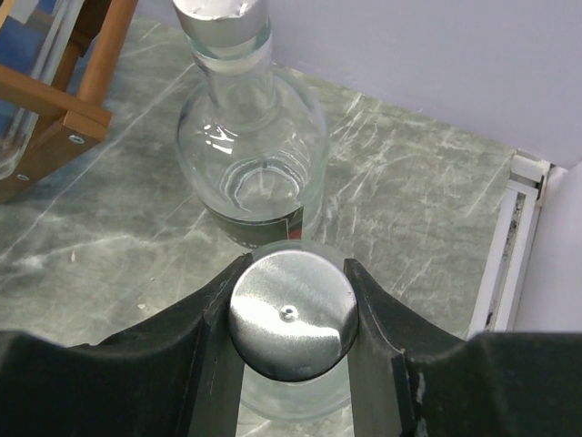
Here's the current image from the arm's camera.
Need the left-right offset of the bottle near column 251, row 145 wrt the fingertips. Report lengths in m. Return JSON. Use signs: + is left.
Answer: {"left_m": 0.028}
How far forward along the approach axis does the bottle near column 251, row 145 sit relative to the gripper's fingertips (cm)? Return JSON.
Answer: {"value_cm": 8.2}
